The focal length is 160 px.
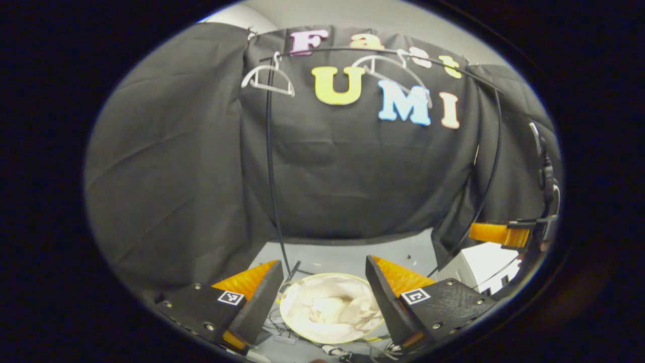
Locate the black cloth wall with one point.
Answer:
[352,166]

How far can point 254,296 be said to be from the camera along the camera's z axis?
72 millimetres

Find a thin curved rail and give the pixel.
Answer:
(351, 49)

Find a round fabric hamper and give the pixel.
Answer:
(330,307)

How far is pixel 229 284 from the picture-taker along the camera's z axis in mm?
80
